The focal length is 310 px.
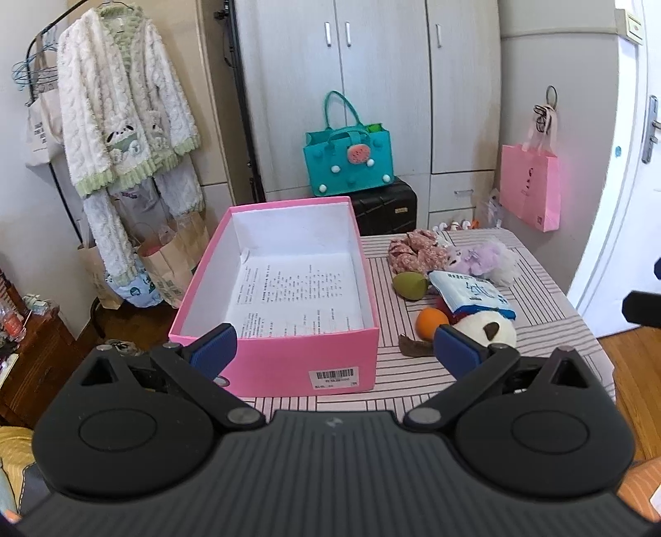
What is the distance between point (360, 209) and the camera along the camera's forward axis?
1043mm

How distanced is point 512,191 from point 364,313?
3.195ft

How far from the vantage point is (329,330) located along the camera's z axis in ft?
1.308

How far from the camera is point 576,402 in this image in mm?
48

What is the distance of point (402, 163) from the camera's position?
120.6 centimetres

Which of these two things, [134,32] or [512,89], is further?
[512,89]

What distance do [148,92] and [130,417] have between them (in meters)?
1.157

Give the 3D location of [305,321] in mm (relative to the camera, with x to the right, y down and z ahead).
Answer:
(-37, 91, 416)

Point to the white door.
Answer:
(638,200)

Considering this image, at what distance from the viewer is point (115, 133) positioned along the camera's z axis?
699 mm

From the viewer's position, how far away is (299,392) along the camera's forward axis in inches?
12.42

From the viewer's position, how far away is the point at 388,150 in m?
0.996

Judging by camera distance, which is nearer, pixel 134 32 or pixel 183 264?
pixel 134 32

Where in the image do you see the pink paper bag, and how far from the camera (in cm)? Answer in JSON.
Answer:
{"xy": [530, 188], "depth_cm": 91.4}

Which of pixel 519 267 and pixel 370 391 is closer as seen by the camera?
pixel 370 391

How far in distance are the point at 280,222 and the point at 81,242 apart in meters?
1.276

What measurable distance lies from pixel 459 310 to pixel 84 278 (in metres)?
1.615

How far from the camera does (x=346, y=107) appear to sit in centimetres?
105.4

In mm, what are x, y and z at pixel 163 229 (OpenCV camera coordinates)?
(-705, -107, 1150)
